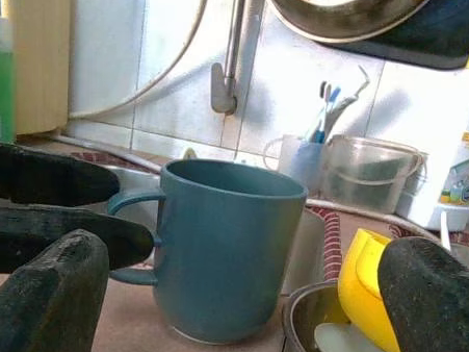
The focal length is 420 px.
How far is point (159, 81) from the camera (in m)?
0.69
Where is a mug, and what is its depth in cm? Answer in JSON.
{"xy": [227, 215], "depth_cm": 20.9}
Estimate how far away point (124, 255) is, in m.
0.18
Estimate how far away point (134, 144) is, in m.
0.76
